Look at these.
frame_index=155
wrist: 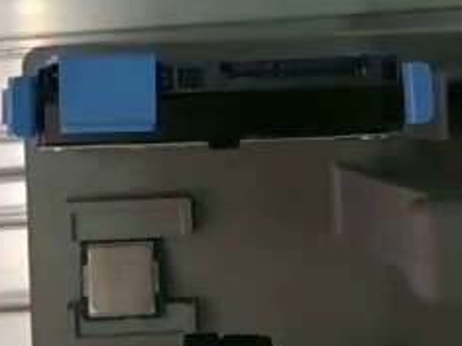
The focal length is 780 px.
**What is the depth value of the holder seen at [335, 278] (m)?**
Somewhere near 0.361 meters.

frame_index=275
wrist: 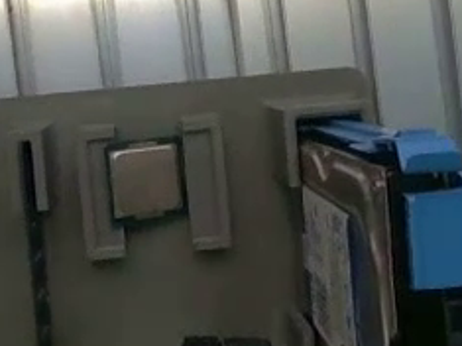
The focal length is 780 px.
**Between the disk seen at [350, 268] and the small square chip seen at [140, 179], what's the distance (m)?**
It comes to 0.120 meters.

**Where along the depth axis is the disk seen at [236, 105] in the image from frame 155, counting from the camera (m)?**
Approximately 0.215 meters.

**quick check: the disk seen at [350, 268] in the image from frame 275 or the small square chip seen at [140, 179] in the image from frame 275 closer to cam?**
Should be the disk.

